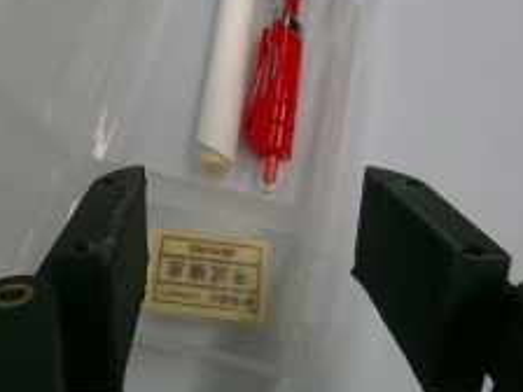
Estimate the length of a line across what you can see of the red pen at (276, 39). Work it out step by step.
Real size ≈ 1.4 cm
Opposite edges: (261, 38), (303, 43)
Size in pixels = √((303 - 261)² + (43 - 38)²) = 42 px
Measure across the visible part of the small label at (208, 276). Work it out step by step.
Real size ≈ 2.2 cm
Opposite edges: (204, 315), (214, 233)
Size in pixels = √((214 - 204)² + (315 - 233)²) = 83 px
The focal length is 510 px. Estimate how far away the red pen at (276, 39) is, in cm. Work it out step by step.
Depth = focal length × real size / size in pixels = 510 × 1.4 / 42 = 17.0 cm
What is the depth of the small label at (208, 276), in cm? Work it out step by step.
Depth = focal length × real size / size in pixels = 510 × 2.2 / 83 = 13.5 cm
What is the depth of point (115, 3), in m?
0.19
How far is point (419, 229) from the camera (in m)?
0.08
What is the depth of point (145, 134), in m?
0.17
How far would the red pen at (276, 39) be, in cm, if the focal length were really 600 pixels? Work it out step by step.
Depth = focal length × real size / size in pixels = 600 × 1.4 / 42 = 20.0 cm
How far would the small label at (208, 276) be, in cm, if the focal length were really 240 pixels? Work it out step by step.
Depth = focal length × real size / size in pixels = 240 × 2.2 / 83 = 6.4 cm
